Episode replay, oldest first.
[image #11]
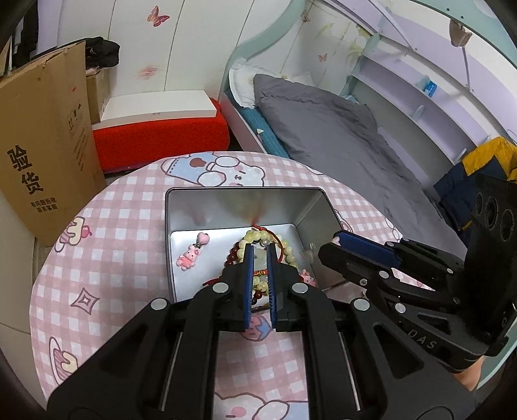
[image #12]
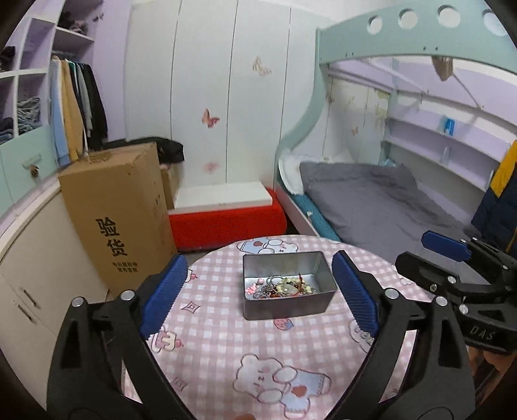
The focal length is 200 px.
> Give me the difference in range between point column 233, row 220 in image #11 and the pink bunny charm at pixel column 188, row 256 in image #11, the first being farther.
2.9 centimeters
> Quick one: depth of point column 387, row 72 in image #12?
96.8 centimeters
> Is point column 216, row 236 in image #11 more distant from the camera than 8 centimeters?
yes
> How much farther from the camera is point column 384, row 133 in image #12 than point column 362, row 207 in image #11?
132.8 centimeters
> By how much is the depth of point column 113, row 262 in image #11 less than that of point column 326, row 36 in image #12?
85.9 centimeters
